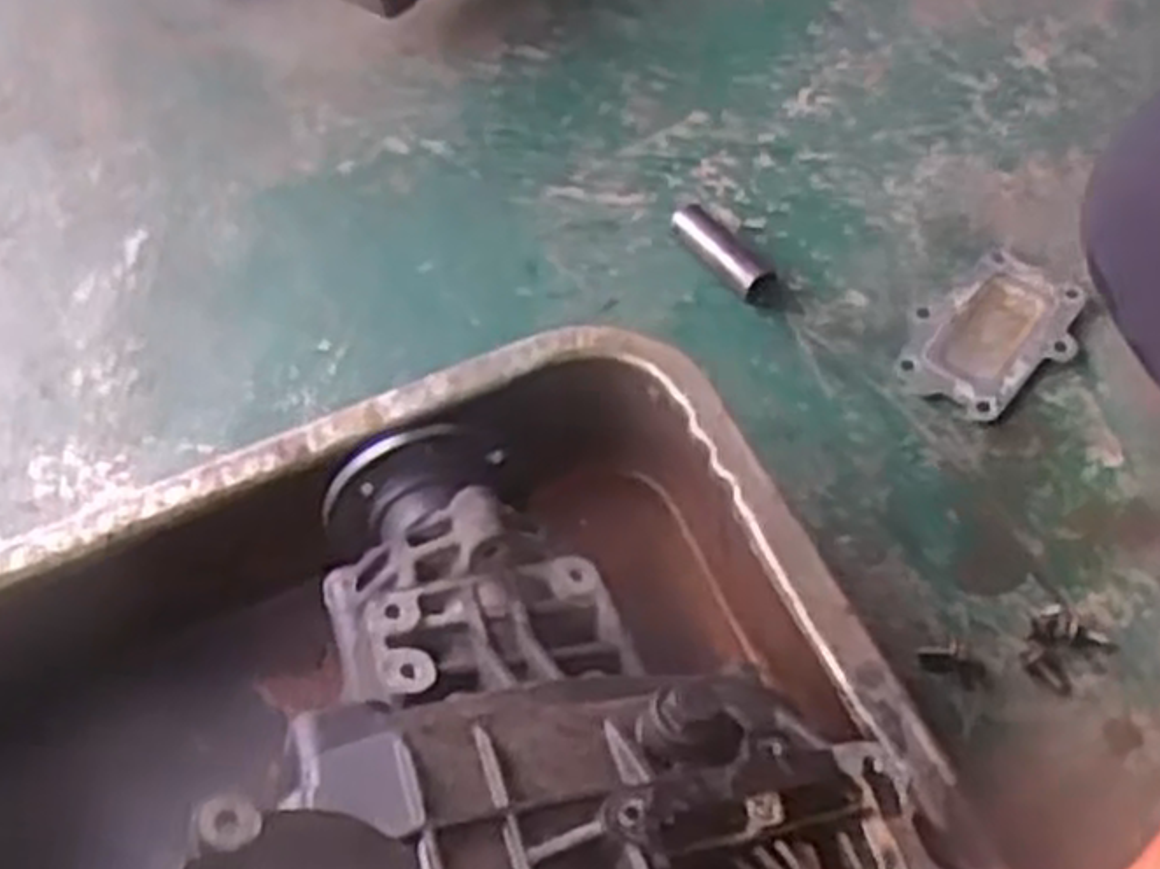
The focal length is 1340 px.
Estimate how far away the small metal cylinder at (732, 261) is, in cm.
86.4
